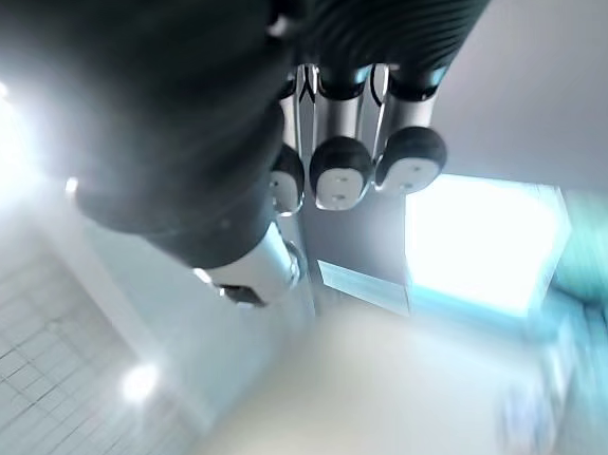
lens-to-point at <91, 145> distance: 0.066 meters
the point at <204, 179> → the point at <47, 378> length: 2.286 meters
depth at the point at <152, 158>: 0.069 meters
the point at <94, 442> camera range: 1.872 meters
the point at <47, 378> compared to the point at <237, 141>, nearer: the point at <237, 141>
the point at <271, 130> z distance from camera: 0.083 meters
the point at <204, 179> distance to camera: 0.077 meters
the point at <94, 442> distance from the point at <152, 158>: 2.559 meters
